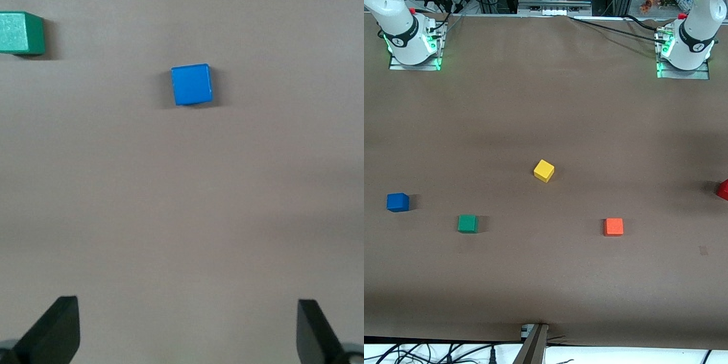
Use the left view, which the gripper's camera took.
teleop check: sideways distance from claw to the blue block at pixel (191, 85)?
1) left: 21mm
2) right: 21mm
1)
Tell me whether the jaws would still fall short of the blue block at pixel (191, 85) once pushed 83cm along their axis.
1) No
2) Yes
1)
